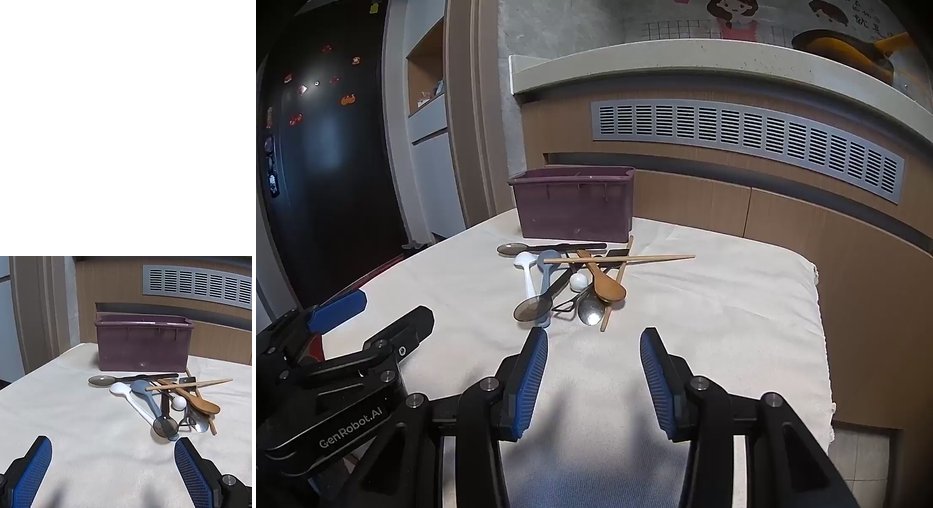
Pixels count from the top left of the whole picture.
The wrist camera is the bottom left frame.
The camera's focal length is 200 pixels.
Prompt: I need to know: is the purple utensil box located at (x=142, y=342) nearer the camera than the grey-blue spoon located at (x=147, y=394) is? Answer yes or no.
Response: No

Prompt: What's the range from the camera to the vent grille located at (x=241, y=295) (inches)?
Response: Somewhere near 15.2 inches.

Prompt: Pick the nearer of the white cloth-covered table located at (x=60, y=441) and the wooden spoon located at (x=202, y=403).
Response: It's the white cloth-covered table.

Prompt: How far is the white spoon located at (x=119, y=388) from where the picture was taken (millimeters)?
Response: The camera is 335 millimeters from the white spoon located at (x=119, y=388).

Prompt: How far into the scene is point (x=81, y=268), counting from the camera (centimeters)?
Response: Its depth is about 49.9 centimeters.

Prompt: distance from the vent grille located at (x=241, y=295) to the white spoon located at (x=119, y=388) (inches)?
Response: Estimated: 14.4 inches.

